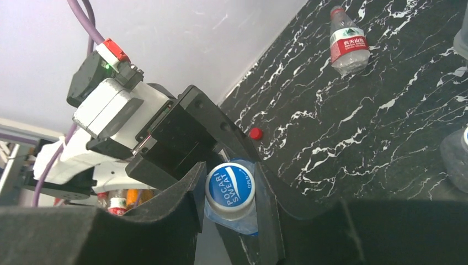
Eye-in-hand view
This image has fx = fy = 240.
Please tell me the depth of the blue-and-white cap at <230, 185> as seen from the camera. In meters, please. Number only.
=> 0.130
